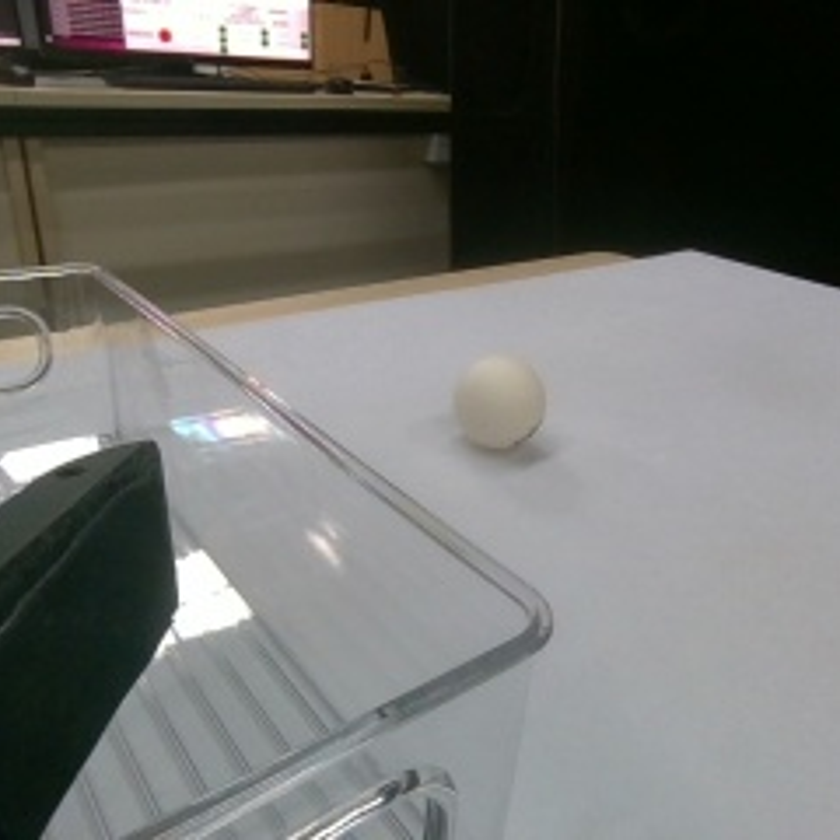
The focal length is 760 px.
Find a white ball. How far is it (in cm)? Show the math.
Position in the image: (498, 390)
Opposite edges: (500, 355), (500, 446)
Size in the image = 446 - 355 = 91 px
Actual size ≈ 3.9 cm
Distance from the camera = focal length × actual size / size in the image = 760 × 3.9 / 91 = 32.6 cm
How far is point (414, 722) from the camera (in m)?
0.10
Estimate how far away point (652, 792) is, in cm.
17.9
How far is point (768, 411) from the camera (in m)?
0.39
